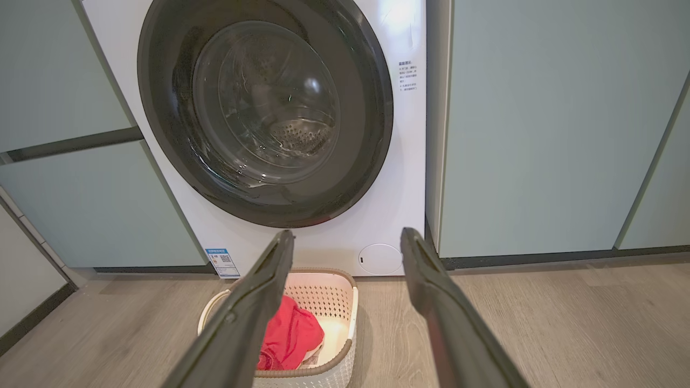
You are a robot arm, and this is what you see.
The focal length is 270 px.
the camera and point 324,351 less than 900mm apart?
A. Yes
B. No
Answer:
A.
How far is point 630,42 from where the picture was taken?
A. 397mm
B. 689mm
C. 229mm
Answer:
A.
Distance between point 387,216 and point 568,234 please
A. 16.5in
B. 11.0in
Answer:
A.
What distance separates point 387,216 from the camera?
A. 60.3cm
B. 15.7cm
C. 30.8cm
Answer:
A.
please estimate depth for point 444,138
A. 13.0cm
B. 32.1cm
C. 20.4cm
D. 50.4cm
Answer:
D.
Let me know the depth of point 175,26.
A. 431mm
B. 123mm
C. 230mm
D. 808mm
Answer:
A.
